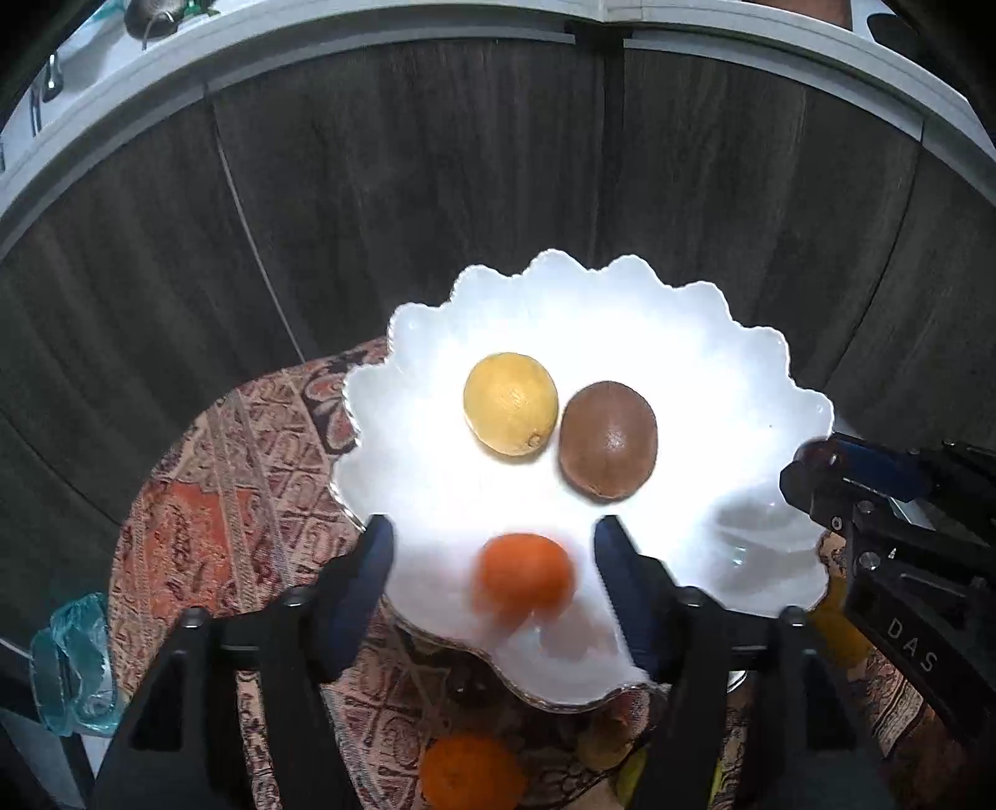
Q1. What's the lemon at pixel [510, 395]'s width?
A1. about 5.2 cm

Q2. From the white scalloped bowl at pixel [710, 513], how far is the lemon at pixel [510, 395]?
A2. about 14.0 cm

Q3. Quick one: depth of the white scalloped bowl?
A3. about 19.9 cm

